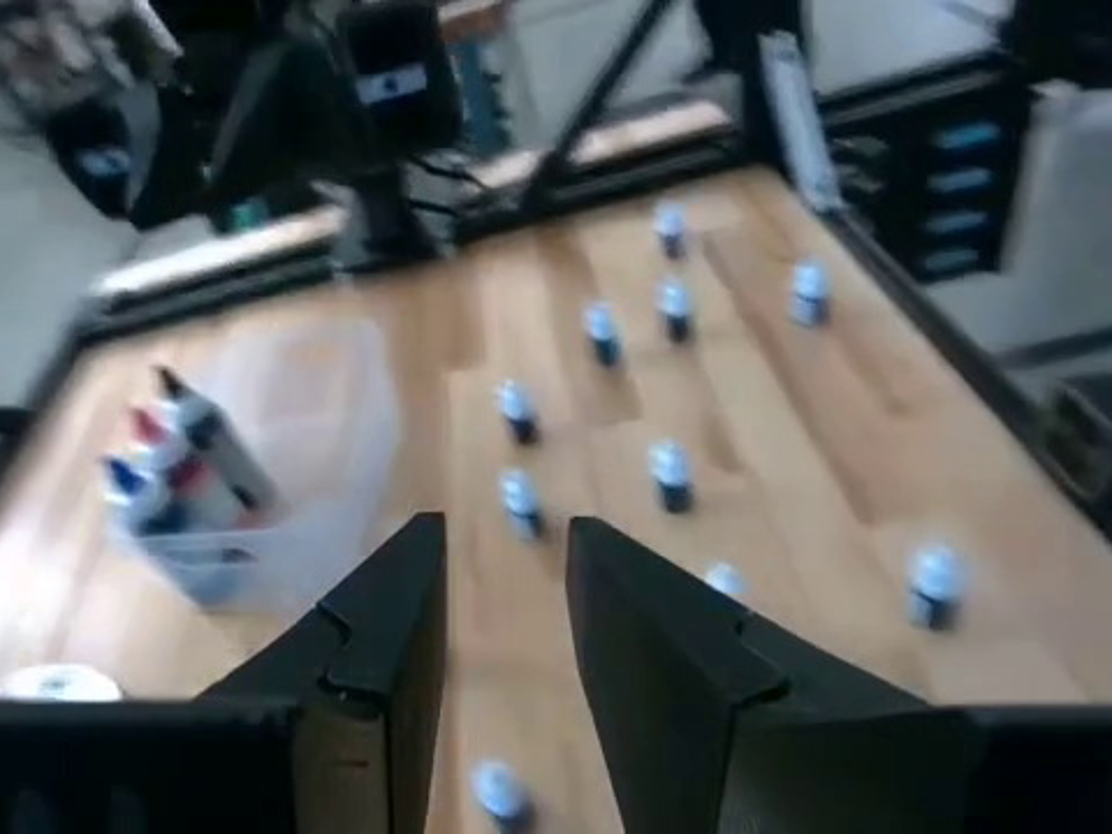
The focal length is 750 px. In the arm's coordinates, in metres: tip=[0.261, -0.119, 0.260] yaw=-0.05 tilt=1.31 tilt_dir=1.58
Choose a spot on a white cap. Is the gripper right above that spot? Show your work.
White cap: at (499, 788)
Going straight down, the gripper lands: below the picture
Error right in the picture ≈ -0.043 m
Error up in the picture ≈ 0.089 m
Picture right, in the arm's axes = (cos(yaw), sin(yaw)) = (cos(-0.05), sin(-0.05)) = (0.999, -0.050)
Picture up, in the arm's axes = (-sin(yaw), cos(yaw)) = (0.050, 0.999)
Move = error right × picture right + error up × picture up = -0.043 × (0.999, -0.050) + 0.089 × (0.050, 0.999) = (-0.039, 0.091) m
New position = tip + move = (0.261, -0.119) + (-0.039, 0.091) = (0.222, -0.028) m
Length of the move = √((-0.039)² + 0.091²) = 0.099 m
Lined up (within 0.02 m)? 0.099 ≥ 0.02, so no
